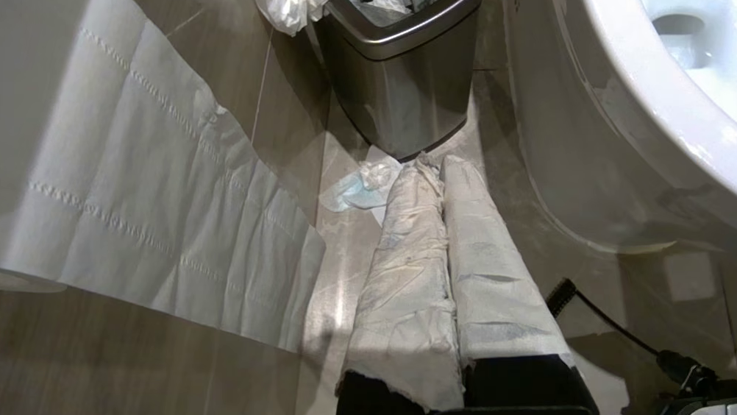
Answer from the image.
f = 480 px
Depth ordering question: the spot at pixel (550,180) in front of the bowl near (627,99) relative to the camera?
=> no
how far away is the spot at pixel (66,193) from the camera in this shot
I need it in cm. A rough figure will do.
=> The spot at pixel (66,193) sits 15 centimeters from the camera.
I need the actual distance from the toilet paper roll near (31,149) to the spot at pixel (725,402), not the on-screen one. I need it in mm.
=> From the toilet paper roll near (31,149) to the spot at pixel (725,402) it is 525 millimeters.
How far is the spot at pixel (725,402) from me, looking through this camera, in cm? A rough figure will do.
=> Measured from the camera, the spot at pixel (725,402) is 40 centimeters away.
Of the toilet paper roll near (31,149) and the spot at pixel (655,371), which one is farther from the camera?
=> Between the spot at pixel (655,371) and the toilet paper roll near (31,149), the greater distance from the camera belongs to the spot at pixel (655,371).
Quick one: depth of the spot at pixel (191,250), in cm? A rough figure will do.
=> The spot at pixel (191,250) is at a depth of 23 centimeters.
